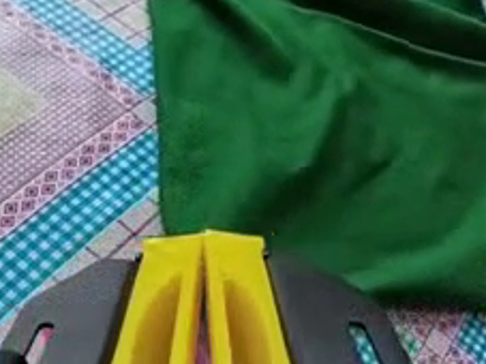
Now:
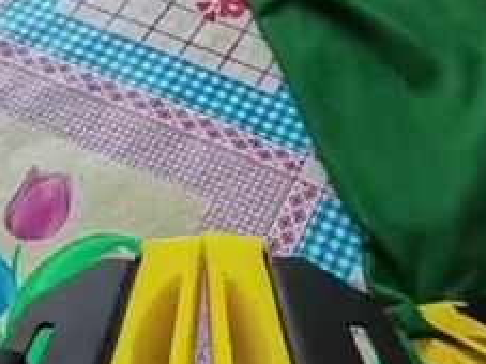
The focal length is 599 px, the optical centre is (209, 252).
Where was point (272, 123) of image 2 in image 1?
[127, 68]
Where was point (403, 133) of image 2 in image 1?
[235, 104]
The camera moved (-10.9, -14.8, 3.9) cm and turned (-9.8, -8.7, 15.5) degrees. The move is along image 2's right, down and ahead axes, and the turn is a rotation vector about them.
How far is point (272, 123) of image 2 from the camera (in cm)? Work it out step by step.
In image 1: (127, 68)
Lens distortion: too large to triangulate
Estimated depth ≈ 50.1 cm
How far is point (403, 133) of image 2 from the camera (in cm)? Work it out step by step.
In image 1: (235, 104)
Lens distortion: too large to triangulate
Estimated depth ≈ 48.9 cm
